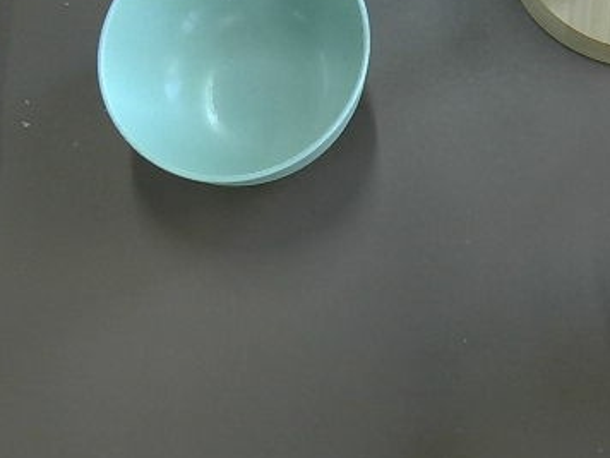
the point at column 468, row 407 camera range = 38.6 cm
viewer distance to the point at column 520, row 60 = 42.0 cm
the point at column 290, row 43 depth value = 43.4 cm
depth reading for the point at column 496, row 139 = 41.3 cm
